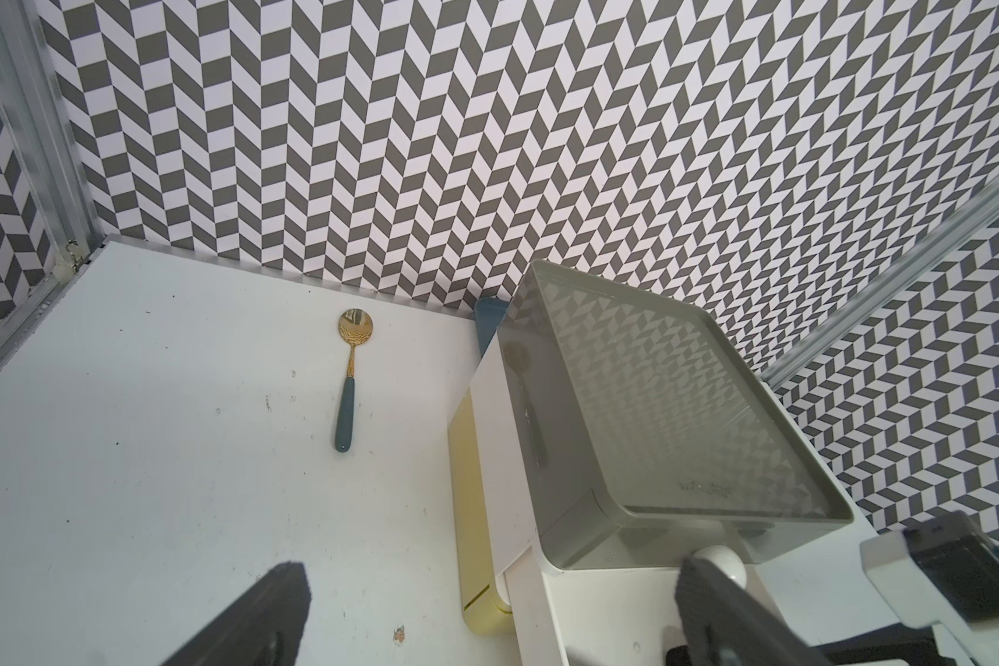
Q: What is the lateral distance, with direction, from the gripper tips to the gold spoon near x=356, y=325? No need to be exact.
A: It comes to 15 centimetres to the left.
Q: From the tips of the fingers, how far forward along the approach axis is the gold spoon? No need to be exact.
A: Around 39 centimetres to go.
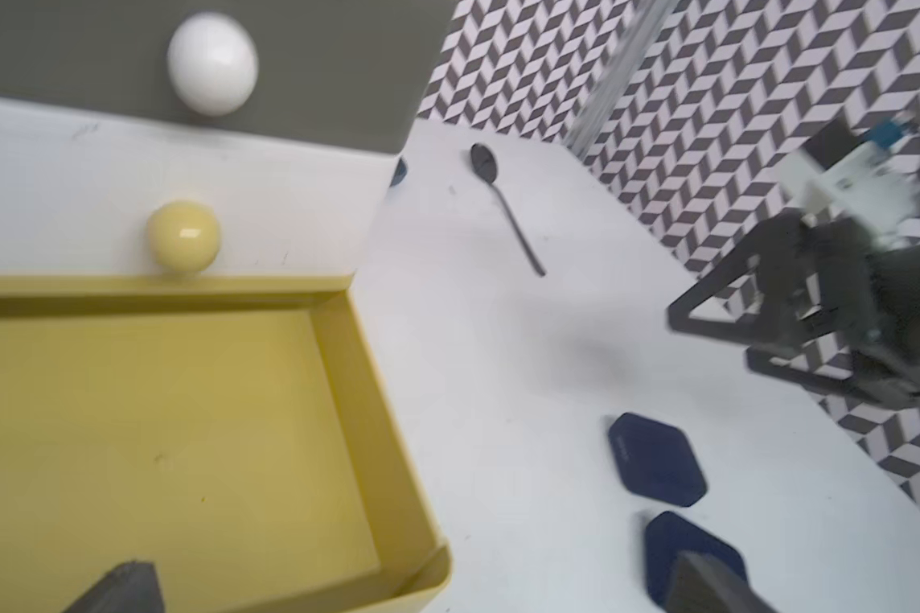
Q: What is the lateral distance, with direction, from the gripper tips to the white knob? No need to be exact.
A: It comes to 6 centimetres to the left.
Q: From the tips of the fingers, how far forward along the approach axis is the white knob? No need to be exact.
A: Around 13 centimetres to go.
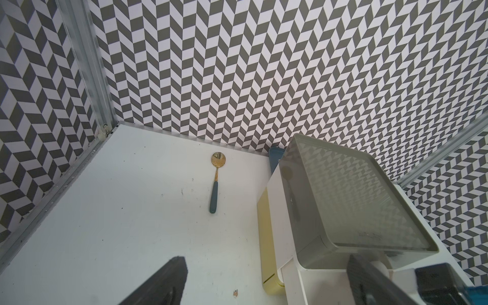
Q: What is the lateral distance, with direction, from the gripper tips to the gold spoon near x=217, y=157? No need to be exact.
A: It comes to 12 centimetres to the left.
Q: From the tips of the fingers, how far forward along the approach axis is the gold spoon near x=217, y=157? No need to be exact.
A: Around 39 centimetres to go.
